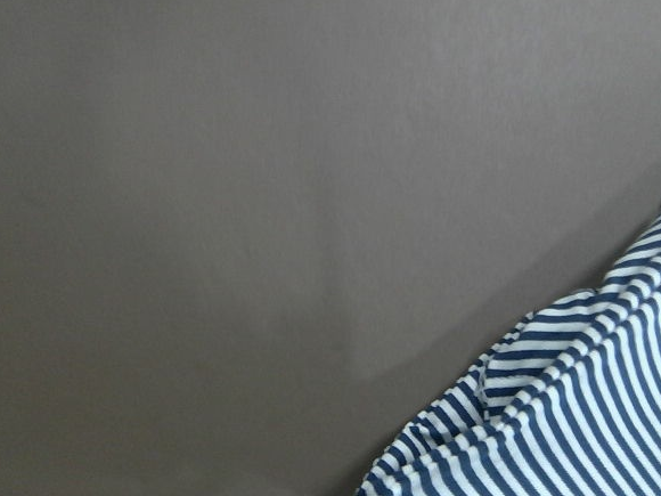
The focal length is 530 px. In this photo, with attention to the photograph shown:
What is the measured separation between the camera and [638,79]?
207 millimetres

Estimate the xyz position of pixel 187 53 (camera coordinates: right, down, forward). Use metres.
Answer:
(-0.047, -0.064, 0.175)

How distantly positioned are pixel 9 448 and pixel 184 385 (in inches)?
2.12

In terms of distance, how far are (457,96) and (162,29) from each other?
104 millimetres

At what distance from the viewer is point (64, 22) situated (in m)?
0.17

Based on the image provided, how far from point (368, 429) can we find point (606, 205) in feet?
0.41

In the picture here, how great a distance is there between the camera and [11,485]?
160 mm

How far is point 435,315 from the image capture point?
18.7 centimetres

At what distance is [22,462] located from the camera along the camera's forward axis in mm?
161

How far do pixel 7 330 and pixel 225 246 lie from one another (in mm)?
69

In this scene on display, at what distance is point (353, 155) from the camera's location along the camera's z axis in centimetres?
18.5

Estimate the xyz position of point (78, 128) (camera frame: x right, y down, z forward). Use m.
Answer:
(-0.079, -0.038, 0.168)

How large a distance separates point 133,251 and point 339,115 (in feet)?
0.27

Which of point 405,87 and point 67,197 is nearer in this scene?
point 67,197

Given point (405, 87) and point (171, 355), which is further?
point (405, 87)

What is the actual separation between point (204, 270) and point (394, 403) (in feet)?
0.26

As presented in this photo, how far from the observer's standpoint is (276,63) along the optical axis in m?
0.18

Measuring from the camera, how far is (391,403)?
181 millimetres

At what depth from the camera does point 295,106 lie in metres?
0.18

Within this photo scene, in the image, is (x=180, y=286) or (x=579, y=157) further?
(x=579, y=157)

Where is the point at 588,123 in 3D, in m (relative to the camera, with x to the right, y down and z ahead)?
(0.100, -0.048, 0.203)
